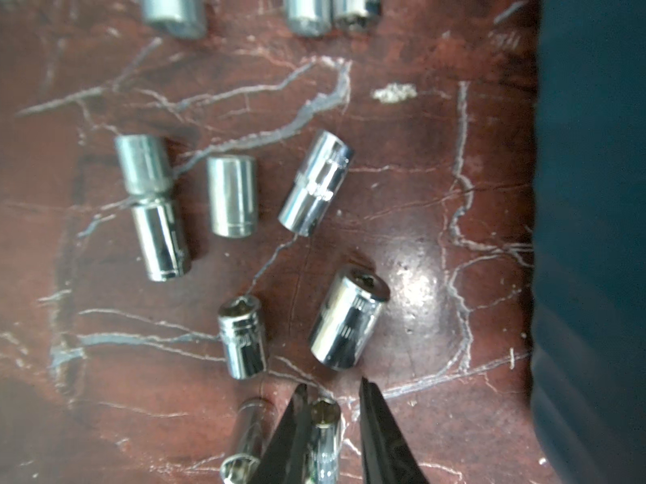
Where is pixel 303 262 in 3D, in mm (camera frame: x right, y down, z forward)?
(-6, 6, 89)

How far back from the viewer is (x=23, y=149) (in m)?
0.079

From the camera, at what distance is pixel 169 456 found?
0.385 feet

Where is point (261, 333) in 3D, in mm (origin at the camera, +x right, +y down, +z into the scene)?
(-19, 27, 86)

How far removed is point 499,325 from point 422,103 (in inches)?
3.03

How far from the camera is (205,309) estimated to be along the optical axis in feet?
0.311

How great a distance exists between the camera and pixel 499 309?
0.306 feet

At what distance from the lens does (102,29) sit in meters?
0.070

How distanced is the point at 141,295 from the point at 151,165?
0.044m

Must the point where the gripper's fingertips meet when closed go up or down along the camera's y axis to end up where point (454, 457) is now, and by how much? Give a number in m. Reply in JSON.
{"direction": "down", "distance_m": 0.039}

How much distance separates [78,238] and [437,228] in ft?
0.364

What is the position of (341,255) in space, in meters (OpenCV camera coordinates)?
(0.006, 0.004, 0.088)

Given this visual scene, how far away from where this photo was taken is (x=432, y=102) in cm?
7.3

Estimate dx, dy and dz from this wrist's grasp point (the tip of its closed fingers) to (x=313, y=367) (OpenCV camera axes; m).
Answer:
(-0.008, -0.006, 0.007)

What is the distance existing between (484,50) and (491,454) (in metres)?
0.147

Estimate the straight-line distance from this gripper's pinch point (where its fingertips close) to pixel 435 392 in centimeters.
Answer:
4.1

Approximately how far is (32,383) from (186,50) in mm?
124

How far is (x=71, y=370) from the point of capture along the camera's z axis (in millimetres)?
103

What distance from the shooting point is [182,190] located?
0.082 metres

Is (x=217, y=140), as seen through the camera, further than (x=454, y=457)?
No

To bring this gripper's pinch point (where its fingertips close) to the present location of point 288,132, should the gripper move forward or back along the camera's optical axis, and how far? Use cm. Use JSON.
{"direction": "back", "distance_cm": 1.9}

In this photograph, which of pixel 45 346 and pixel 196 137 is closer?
pixel 196 137

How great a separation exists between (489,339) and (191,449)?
5.00 inches

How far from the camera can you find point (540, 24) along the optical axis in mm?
67

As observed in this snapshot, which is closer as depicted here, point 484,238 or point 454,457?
point 484,238
